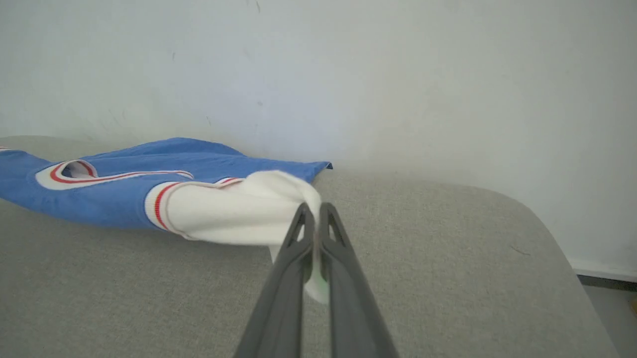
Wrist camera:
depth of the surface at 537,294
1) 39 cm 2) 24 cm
2
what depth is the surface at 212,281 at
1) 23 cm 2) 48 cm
1
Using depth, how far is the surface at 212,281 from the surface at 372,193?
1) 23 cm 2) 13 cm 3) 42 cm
1
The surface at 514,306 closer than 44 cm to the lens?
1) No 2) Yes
2
